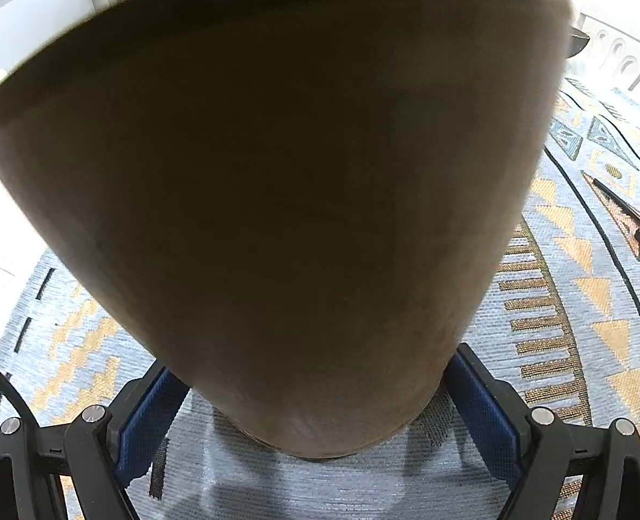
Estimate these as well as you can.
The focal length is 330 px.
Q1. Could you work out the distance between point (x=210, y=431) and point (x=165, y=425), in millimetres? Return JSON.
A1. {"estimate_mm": 31}

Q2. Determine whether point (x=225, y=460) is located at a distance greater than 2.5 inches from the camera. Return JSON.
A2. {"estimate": true}

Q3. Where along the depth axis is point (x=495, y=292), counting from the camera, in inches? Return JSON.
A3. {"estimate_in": 5.4}

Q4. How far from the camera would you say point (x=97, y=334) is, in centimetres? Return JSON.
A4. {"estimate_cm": 14.3}

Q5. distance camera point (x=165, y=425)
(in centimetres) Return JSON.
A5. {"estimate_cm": 8.5}

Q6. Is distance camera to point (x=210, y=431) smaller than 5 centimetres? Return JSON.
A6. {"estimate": false}

